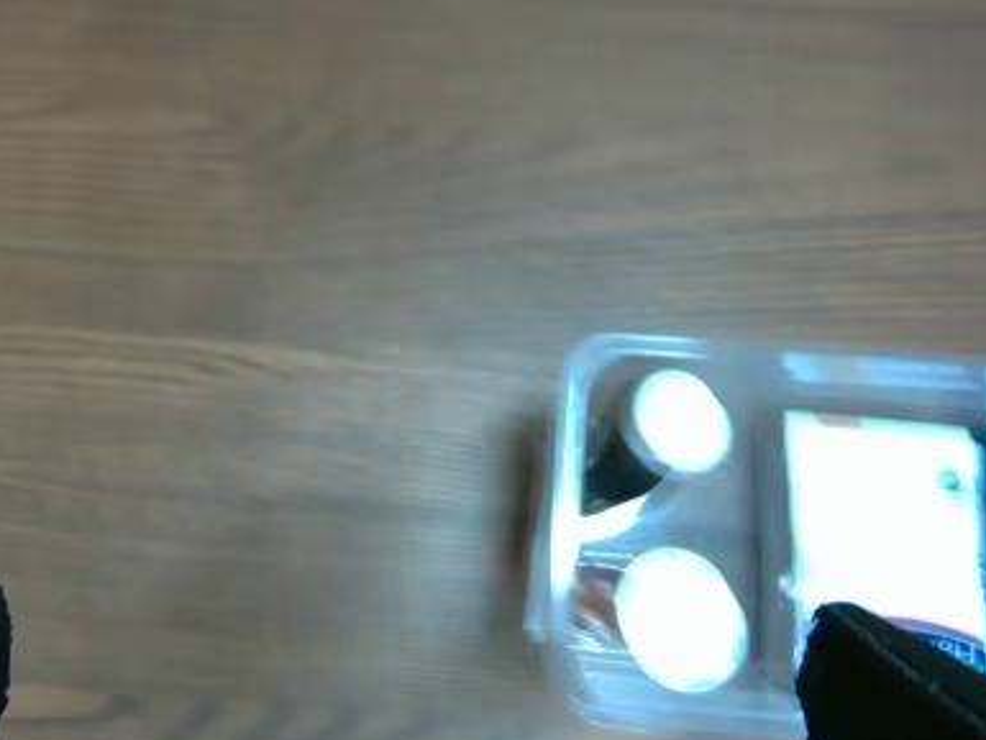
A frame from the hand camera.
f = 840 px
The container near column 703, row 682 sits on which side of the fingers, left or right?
I'd say right.
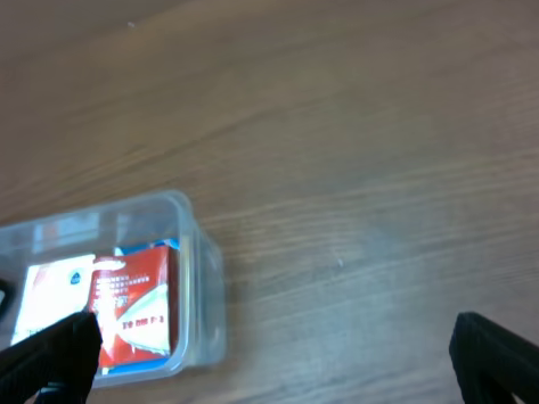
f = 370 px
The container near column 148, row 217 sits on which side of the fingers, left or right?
I'd say left.
